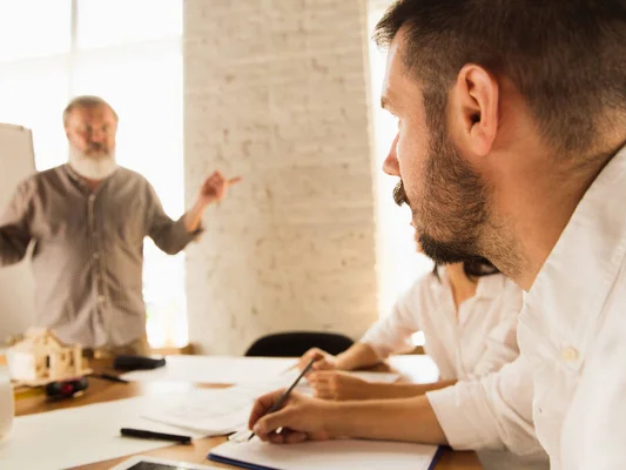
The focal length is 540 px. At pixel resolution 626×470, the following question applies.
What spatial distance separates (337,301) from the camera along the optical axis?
103 inches

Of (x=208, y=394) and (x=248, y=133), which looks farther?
(x=248, y=133)

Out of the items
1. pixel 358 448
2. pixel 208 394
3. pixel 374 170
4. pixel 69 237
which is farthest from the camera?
pixel 374 170

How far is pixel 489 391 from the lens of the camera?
2.82 feet

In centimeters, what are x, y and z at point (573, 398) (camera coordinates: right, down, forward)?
(23, 15, 49)

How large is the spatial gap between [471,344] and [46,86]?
9.91 ft

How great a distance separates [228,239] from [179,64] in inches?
40.7

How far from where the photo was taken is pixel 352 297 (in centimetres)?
261

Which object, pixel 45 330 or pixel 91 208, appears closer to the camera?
pixel 45 330

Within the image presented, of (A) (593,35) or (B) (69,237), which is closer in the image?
(A) (593,35)

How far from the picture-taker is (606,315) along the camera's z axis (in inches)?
18.3

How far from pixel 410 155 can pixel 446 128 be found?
69 millimetres

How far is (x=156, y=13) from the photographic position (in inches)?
120

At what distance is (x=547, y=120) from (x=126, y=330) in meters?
2.05

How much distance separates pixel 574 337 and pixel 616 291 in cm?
6

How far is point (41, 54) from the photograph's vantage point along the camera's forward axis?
326 cm

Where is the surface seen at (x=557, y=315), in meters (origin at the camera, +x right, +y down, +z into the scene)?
(0.23, 0.08, 0.52)

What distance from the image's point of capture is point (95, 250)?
220 centimetres

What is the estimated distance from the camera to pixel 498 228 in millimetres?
598

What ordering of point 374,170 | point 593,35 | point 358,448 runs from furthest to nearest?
point 374,170, point 358,448, point 593,35

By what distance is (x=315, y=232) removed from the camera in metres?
2.66

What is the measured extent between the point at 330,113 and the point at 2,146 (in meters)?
1.44

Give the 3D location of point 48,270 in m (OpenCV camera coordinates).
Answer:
(-1.04, 0.14, 2.13)
